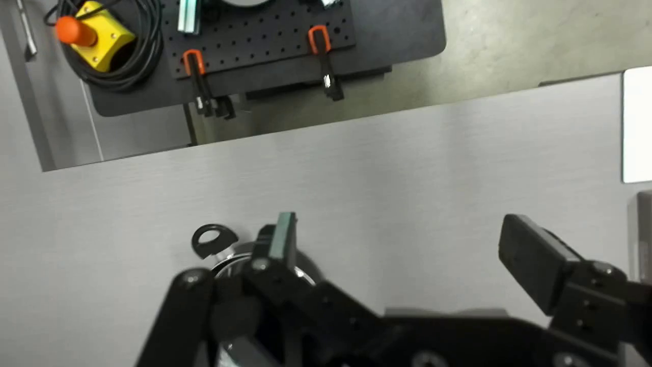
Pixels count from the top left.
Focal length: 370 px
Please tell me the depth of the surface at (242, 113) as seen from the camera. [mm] 1565
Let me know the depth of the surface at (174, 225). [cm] 79.0
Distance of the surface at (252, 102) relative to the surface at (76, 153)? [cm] 76.1
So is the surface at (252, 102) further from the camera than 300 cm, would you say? no
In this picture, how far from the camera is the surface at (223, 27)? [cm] 59.4
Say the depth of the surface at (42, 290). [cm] 85.4
